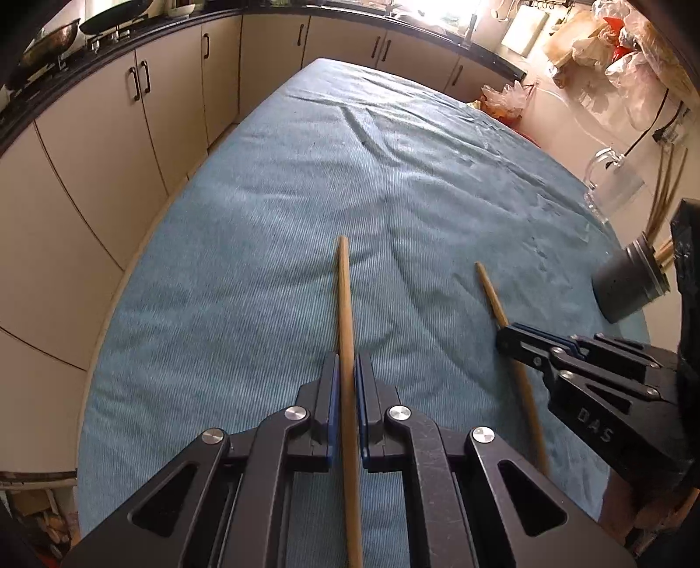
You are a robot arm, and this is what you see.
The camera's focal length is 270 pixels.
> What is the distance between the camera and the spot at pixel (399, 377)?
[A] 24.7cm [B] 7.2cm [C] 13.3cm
C
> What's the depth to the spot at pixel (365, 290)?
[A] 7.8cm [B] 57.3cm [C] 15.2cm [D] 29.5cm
C
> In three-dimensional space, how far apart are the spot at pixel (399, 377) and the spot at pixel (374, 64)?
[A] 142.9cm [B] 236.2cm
A
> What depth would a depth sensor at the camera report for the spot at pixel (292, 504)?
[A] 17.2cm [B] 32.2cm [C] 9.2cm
C
